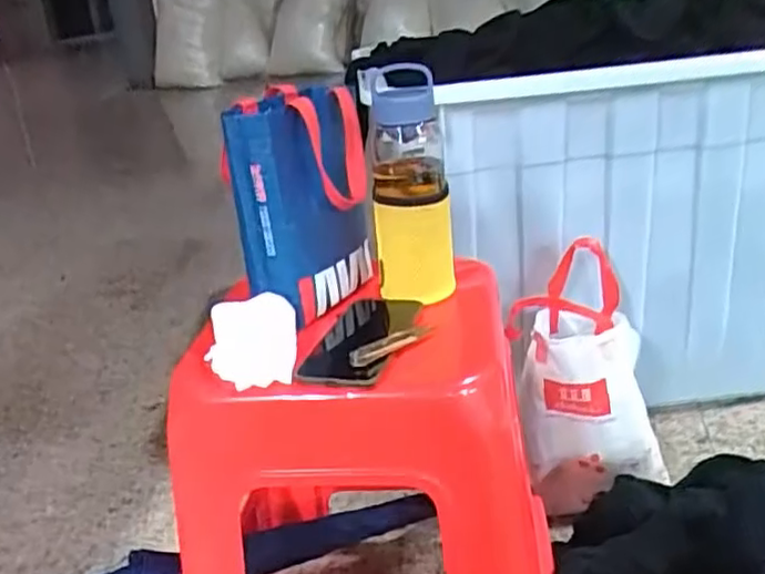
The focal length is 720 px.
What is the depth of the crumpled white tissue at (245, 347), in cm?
66.6
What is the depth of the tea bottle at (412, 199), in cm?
74.2
